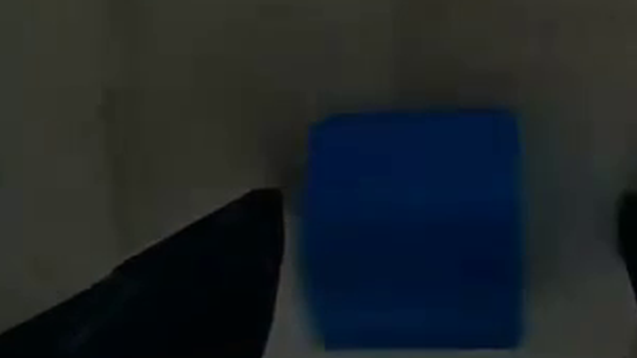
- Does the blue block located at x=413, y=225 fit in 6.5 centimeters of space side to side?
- yes
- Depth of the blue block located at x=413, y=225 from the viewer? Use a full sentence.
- The estimated depth of the blue block located at x=413, y=225 from the camera is 9.4 centimeters.
